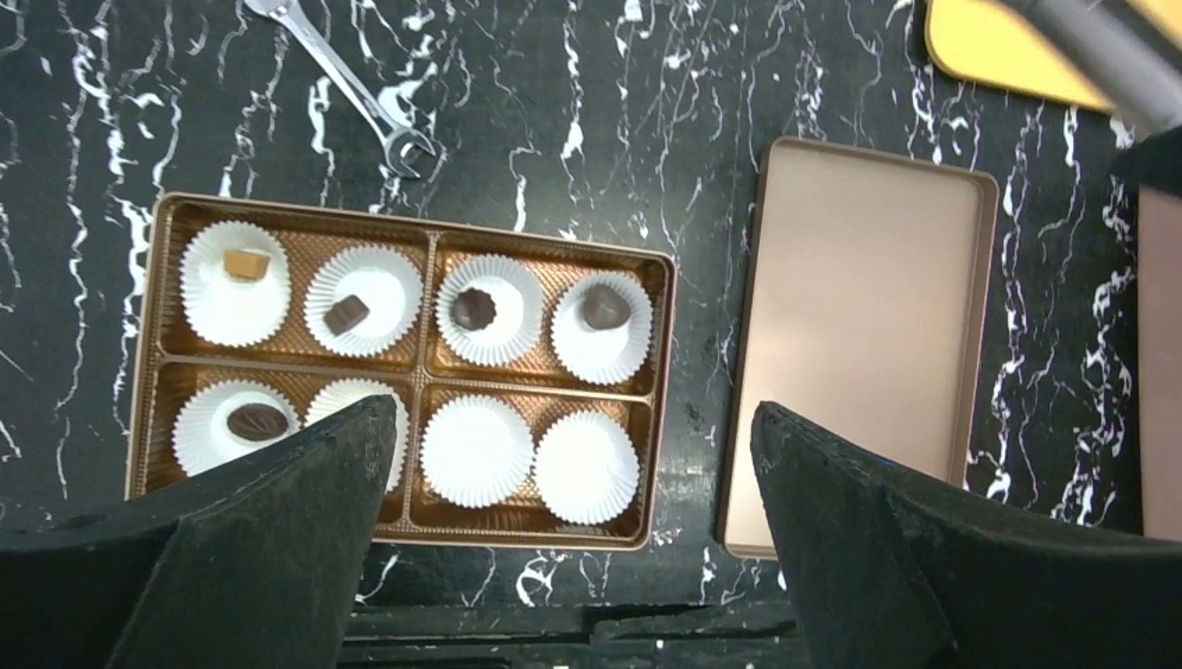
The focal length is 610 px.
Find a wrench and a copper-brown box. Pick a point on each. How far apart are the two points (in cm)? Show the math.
Wrench: at (400, 138), depth ≈ 41.9 cm
Copper-brown box: at (183, 363), depth ≈ 36.8 cm
Offset across the image ≈ 19.5 cm
Depth offset = 41.9 - 36.8 = 5.1 cm
Straight-line distance = √(offset across the image² + depth offset²) = √(19.5² + 5.1²) = 20.2 cm
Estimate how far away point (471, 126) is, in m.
0.430
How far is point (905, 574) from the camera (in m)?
0.079
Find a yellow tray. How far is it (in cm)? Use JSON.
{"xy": [987, 48], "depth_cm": 49.0}
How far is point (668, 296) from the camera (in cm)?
40.3
